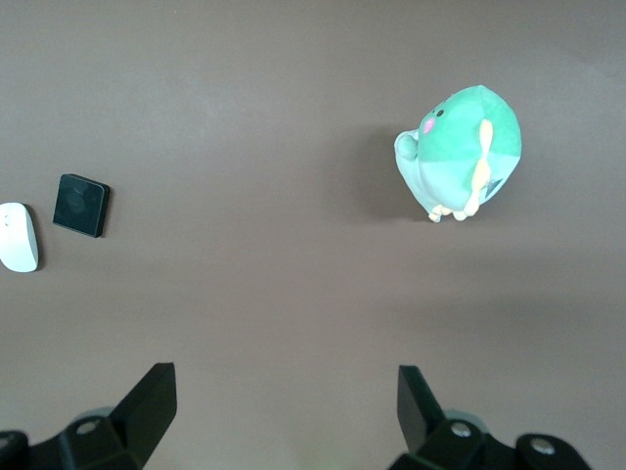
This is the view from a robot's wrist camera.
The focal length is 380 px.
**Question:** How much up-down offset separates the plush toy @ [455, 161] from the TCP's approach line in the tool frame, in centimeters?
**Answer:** up by 11.0

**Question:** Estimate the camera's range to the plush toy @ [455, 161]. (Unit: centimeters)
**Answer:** 37.7

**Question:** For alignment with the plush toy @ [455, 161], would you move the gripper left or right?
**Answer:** right

